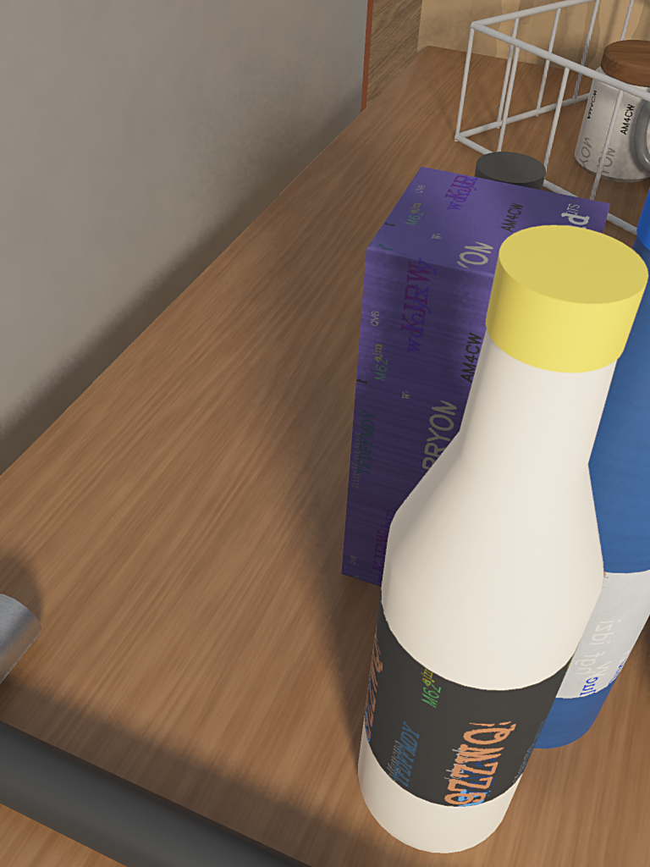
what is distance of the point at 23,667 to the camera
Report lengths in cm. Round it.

36

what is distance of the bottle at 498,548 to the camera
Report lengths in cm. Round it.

20

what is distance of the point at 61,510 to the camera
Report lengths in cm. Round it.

42

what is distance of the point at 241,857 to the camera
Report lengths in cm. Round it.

28

